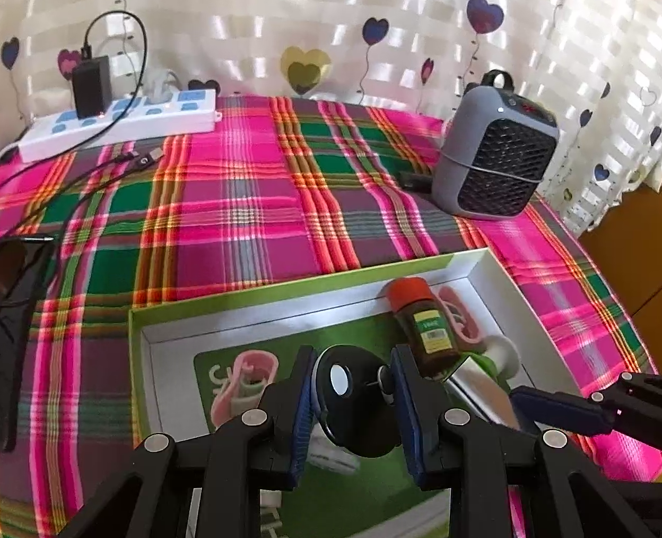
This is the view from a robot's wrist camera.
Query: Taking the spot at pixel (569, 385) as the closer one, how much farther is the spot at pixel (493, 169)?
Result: Around 88 millimetres deeper.
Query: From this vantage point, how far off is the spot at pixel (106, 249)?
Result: The spot at pixel (106, 249) sits about 196 millimetres away.
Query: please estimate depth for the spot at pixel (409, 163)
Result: Roughly 349 millimetres from the viewpoint.
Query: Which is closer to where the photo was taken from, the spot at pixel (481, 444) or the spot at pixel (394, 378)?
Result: The spot at pixel (481, 444), I think.
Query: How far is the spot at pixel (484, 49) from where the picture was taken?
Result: Its depth is about 394 millimetres.
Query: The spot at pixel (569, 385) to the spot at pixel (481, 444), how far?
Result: Straight line: 163 millimetres.
